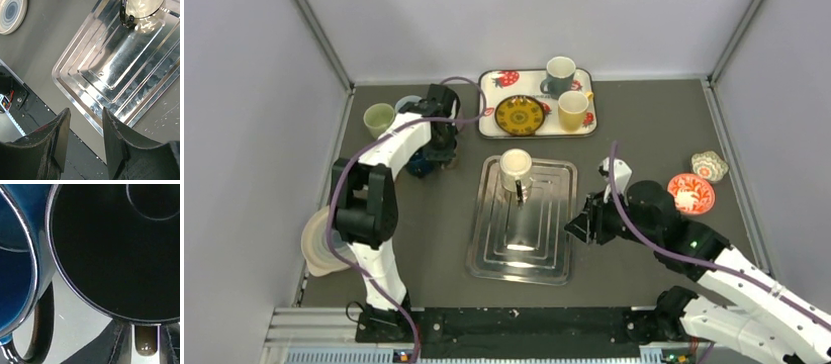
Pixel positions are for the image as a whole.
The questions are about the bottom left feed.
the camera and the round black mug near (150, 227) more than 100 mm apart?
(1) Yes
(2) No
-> (1)
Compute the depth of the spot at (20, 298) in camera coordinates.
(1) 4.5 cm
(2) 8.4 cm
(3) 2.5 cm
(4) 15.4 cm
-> (4)
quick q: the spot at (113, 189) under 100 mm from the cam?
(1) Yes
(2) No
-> (2)
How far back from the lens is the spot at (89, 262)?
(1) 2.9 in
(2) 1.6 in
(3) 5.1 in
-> (3)
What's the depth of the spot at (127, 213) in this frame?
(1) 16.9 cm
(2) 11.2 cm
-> (1)
